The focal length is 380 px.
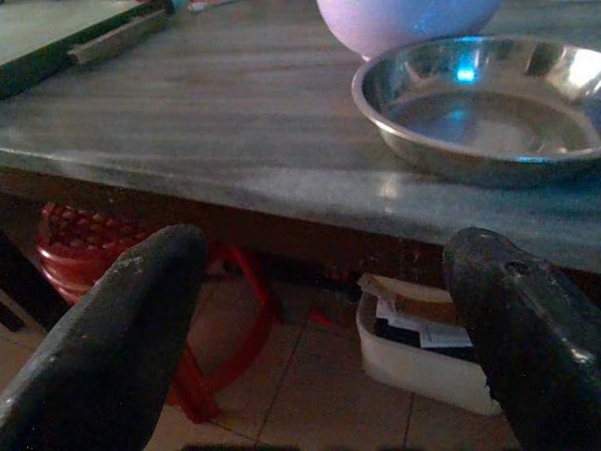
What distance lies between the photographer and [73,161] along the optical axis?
0.859 feet

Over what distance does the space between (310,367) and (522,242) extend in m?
0.802

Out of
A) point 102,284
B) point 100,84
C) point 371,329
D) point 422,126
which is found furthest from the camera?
point 371,329

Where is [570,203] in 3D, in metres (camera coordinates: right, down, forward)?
(0.125, -0.010, 0.180)

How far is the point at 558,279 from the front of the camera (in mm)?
68

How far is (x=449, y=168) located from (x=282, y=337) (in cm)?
84.7

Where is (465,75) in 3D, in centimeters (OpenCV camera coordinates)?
(10.7, -10.0, 25.5)

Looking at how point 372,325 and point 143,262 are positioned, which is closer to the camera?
point 143,262

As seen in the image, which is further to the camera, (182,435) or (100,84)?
(182,435)

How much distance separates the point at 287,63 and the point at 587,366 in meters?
0.333

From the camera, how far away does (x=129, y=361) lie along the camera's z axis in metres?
0.062

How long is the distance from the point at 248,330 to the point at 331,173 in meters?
0.796

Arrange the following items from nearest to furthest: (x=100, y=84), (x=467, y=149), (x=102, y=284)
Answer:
(x=102, y=284) < (x=467, y=149) < (x=100, y=84)

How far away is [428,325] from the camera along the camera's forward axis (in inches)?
25.01

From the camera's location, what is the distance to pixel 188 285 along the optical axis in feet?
0.282

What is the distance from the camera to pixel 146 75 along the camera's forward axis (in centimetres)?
36.4

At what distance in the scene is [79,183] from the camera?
0.267m

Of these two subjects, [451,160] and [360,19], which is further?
[360,19]

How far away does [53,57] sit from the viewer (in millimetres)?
393

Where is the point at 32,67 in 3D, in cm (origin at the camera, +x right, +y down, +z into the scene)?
(-27.1, -15.7, 38.0)

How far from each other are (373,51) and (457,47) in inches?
2.22

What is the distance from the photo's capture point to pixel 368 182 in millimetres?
206

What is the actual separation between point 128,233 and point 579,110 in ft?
1.753
